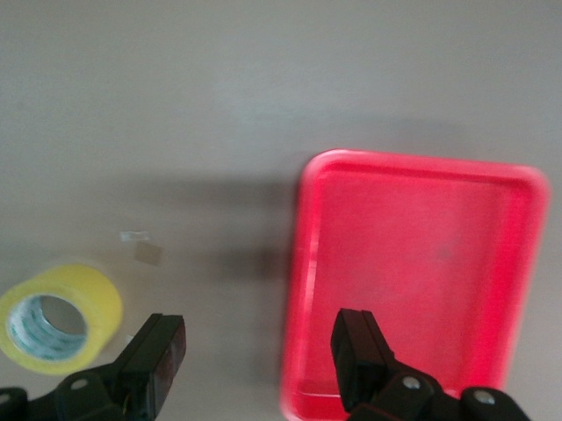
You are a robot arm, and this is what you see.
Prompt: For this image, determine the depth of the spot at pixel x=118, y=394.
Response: I'd say 14.5cm.

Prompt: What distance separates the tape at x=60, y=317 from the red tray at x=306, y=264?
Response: They're about 29.9cm apart.

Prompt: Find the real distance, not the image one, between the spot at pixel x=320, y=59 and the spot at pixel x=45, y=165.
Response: About 31.4cm.

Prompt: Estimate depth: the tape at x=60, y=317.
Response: It's 39.8cm away.

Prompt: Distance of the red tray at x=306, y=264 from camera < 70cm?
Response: yes

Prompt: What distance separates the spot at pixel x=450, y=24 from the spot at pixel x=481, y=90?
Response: Just about 7.8cm.

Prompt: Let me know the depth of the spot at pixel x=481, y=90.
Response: Estimated at 36.4cm.

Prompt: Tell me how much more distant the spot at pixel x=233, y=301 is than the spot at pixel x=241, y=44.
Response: It's 5.4cm deeper.

